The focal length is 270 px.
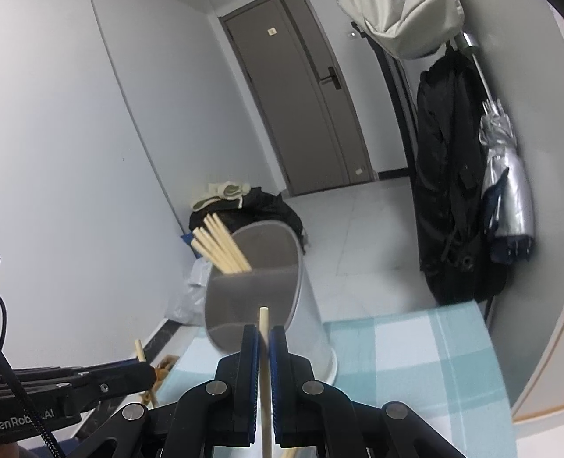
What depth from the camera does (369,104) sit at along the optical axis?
207.4 centimetres

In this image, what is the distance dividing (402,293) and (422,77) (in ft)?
2.663

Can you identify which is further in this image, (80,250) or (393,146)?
(393,146)

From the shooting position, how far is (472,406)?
0.166 meters

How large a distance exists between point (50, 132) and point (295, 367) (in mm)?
1235

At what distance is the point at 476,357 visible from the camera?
8.35 inches

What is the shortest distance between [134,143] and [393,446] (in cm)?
144.4

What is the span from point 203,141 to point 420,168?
160.0 cm

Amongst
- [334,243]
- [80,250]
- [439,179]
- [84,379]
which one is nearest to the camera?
[84,379]

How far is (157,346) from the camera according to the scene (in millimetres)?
1052

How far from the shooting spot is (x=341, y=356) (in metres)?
0.296

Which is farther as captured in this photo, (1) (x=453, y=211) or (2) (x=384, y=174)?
(2) (x=384, y=174)

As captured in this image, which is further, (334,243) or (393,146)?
(393,146)

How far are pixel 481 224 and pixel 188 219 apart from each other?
139.4 centimetres

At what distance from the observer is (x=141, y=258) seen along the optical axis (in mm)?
1110

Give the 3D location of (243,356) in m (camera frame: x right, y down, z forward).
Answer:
(-0.013, 0.045, 0.088)

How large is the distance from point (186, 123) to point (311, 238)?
108.3 cm

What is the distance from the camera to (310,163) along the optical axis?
8.248 ft

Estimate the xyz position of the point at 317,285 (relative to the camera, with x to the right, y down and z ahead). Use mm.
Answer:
(164, 251, 1194)

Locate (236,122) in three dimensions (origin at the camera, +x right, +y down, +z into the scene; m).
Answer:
(-0.371, -0.917, 2.150)

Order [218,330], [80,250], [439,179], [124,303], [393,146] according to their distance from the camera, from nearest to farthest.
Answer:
[218,330] < [439,179] < [80,250] < [124,303] < [393,146]

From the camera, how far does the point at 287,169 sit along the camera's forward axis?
261.8 centimetres

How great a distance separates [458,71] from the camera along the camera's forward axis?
29.2cm
